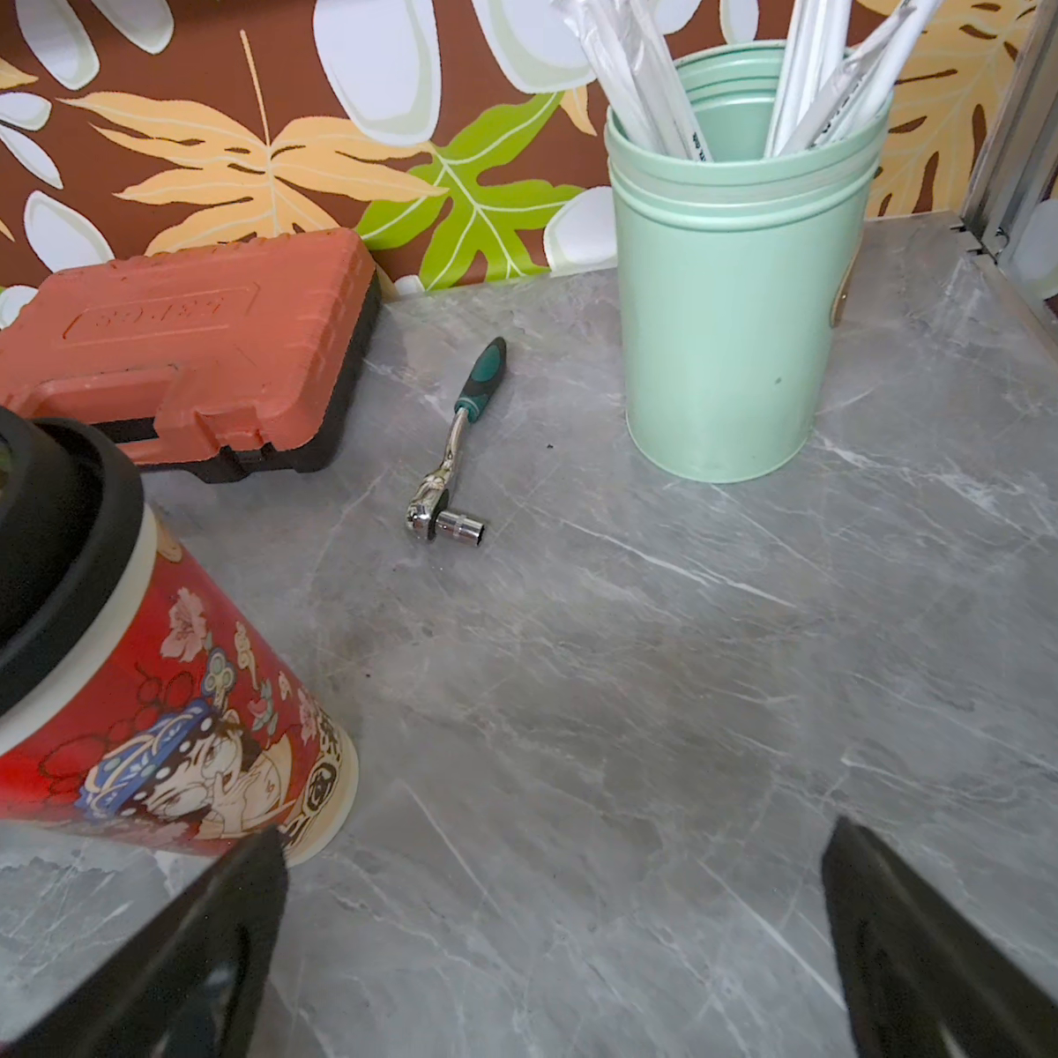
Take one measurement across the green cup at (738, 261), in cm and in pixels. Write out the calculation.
Actual size: about 9.6 cm
Edge pixels: (616, 231), (840, 286)
Size in the image = sqrt((840 - 616)^2 + (286 - 231)^2) = 231 px
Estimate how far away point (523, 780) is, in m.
0.252
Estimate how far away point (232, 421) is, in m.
0.345
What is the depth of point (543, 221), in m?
0.472
